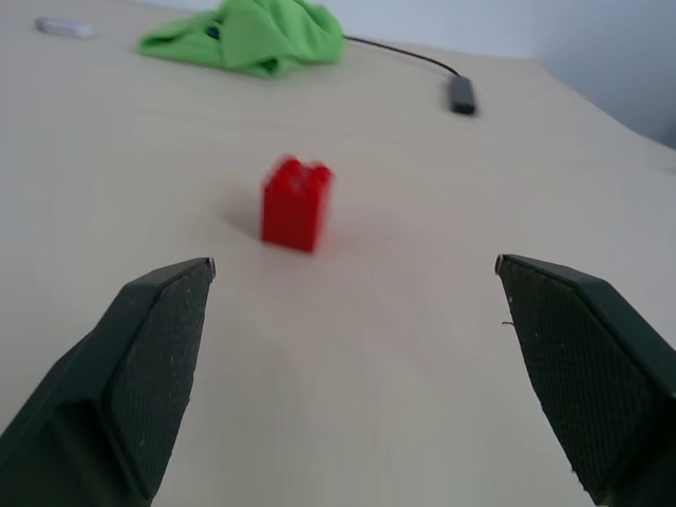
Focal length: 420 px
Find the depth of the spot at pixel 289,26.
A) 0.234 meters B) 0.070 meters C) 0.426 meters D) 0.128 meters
C) 0.426 meters
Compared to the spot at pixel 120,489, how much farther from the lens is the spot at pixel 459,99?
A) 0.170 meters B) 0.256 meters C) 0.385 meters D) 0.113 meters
C) 0.385 meters
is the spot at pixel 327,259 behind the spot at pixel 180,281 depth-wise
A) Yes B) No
A) Yes
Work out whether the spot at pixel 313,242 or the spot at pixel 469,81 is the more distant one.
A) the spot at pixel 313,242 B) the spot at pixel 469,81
B) the spot at pixel 469,81
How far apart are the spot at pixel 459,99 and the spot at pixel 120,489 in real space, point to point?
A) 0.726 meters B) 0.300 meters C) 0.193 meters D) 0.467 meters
D) 0.467 meters
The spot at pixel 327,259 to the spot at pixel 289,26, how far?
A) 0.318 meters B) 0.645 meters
A) 0.318 meters
